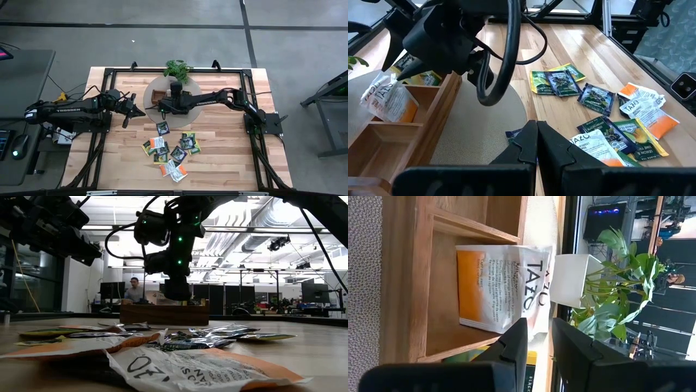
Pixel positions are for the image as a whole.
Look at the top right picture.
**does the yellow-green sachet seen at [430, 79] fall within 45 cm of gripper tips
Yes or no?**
Yes

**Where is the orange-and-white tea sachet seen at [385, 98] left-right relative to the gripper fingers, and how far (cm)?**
left 19.2

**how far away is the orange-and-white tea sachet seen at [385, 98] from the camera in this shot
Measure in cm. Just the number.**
23.0

